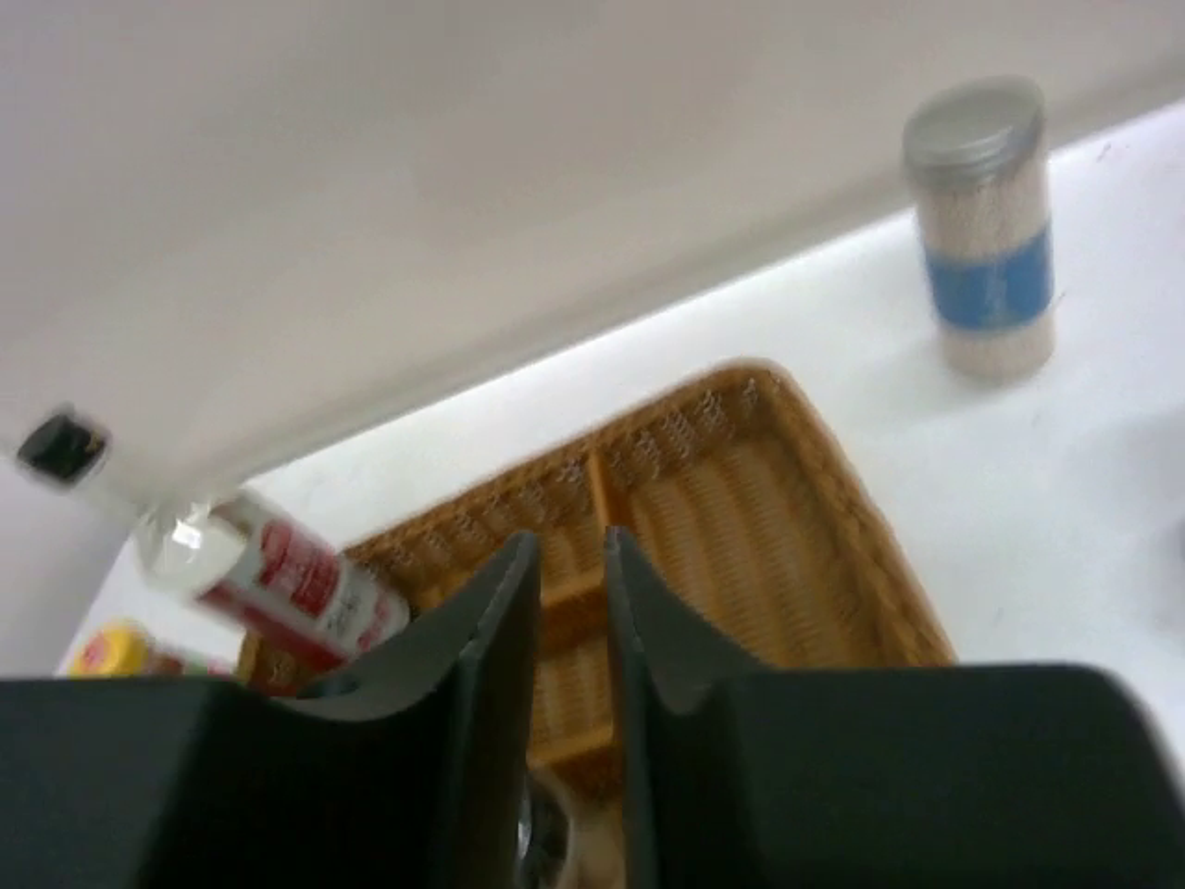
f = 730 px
(1) Work out how long the white blue-label bottle is. (in centimetres)
Solution: 15.6 centimeters.
(2) Quick one: depth of the white blue-label bottle, in centimetres?
Solution: 34.7 centimeters.
